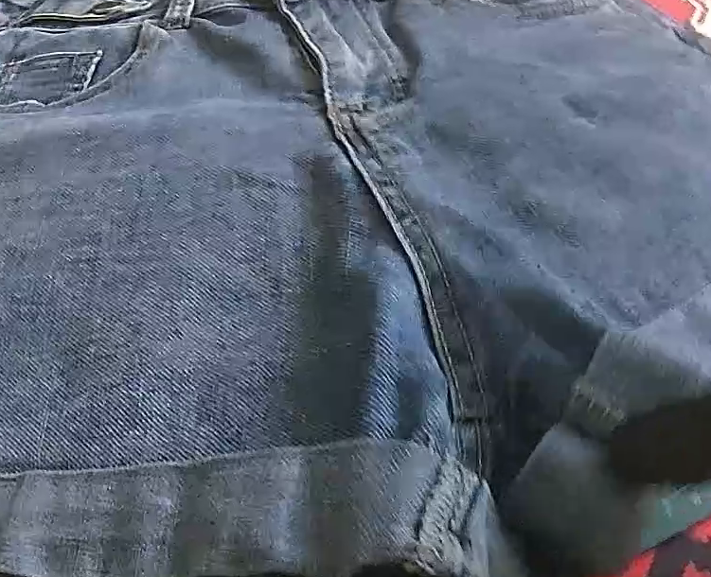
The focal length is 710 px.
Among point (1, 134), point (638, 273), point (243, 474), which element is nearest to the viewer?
point (243, 474)

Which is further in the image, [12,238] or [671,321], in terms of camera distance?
[12,238]

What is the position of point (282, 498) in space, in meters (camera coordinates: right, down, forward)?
(-0.020, 0.053, 0.176)

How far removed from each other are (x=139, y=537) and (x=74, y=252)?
0.367 ft

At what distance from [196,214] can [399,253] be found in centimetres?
7.6

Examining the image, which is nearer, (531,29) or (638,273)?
(638,273)

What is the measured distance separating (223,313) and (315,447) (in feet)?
0.204

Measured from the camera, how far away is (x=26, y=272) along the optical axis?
237 millimetres

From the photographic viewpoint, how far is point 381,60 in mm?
314

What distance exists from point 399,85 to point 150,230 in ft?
0.405

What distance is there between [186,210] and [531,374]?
13.5cm

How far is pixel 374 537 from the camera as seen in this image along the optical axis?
0.518 feet

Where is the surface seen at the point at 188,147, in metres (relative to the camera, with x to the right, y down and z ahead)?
(-0.067, -0.057, 0.272)

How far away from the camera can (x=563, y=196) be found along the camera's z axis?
0.847 ft

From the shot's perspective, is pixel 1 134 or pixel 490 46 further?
pixel 490 46

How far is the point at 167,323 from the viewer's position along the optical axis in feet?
0.732

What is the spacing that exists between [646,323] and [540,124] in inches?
3.99

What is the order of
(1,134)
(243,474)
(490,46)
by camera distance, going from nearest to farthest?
1. (243,474)
2. (1,134)
3. (490,46)

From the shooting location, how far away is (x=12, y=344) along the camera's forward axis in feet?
0.724

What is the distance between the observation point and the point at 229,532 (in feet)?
0.570

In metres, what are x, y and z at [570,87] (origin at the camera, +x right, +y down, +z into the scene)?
(0.092, -0.094, 0.301)

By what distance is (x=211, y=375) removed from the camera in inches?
8.32

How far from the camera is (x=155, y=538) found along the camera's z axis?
17.6cm
